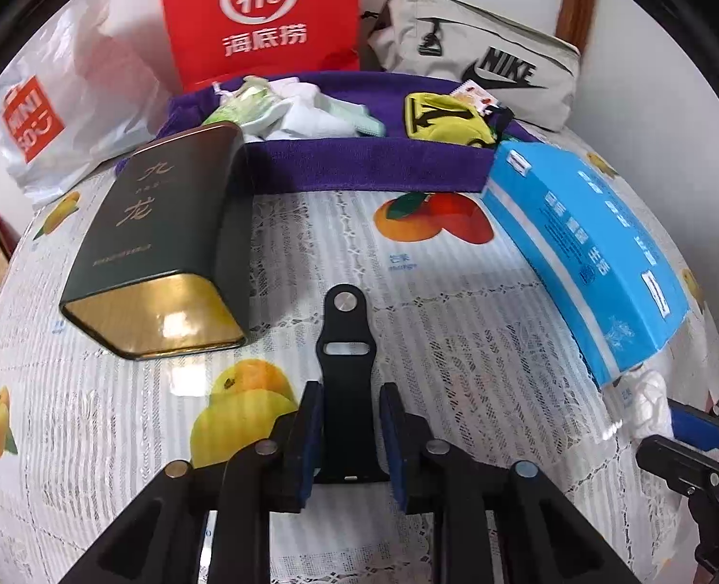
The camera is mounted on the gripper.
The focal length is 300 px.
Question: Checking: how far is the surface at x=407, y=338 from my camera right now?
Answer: Roughly 5.5 in.

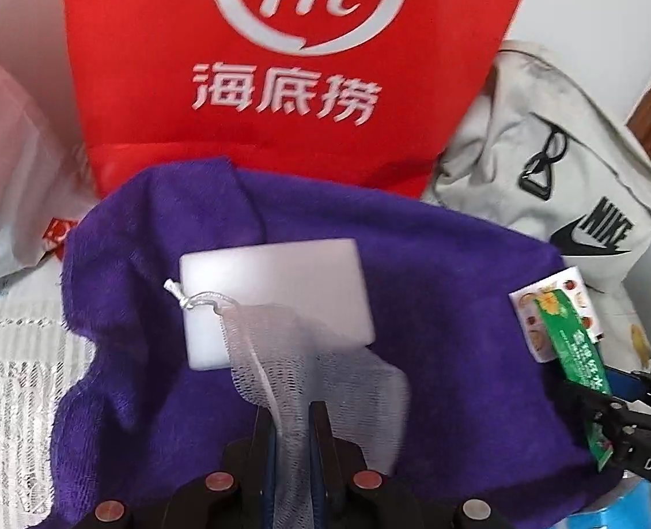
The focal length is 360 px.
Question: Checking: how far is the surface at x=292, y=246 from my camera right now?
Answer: Roughly 6.2 in.

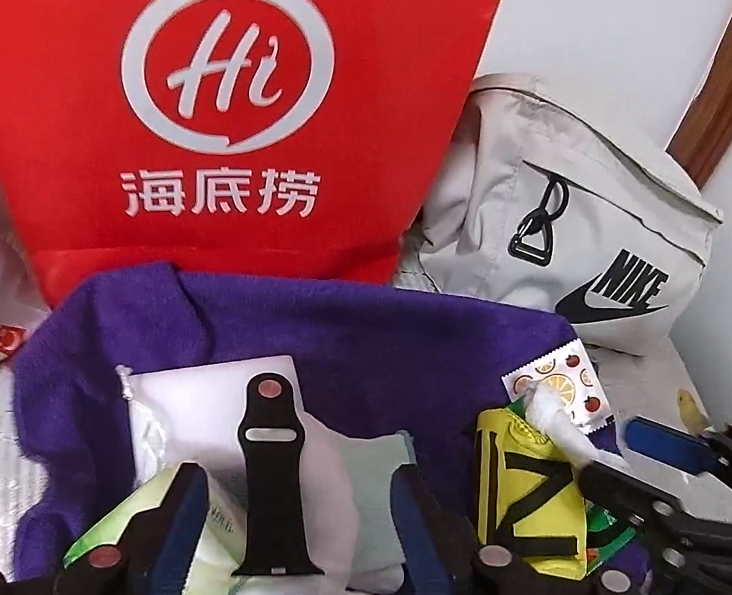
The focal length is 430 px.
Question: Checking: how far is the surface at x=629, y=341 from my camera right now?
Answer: Roughly 14.0 in.

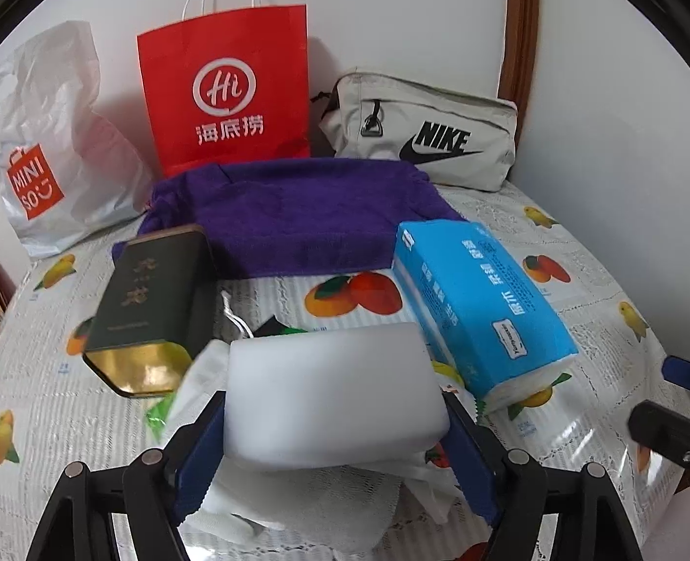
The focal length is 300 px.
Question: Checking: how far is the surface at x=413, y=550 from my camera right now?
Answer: Roughly 4.4 in.

